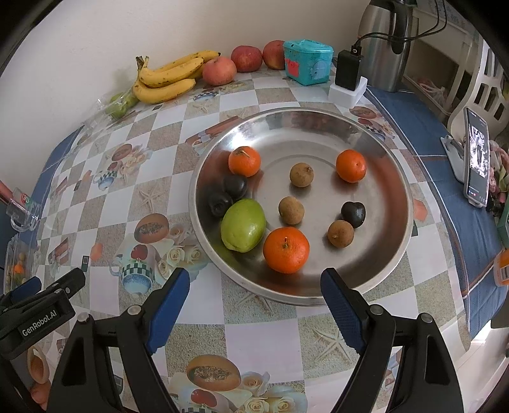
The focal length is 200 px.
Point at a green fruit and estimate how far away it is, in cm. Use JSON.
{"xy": [242, 225], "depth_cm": 16.3}
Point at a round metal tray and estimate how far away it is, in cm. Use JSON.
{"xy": [391, 254], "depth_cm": 13.8}
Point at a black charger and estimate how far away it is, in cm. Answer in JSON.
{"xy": [348, 71], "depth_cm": 21.8}
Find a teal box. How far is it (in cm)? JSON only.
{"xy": [307, 62], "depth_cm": 25.8}
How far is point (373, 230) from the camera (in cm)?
17.6
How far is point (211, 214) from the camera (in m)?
0.190
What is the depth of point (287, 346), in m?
0.144
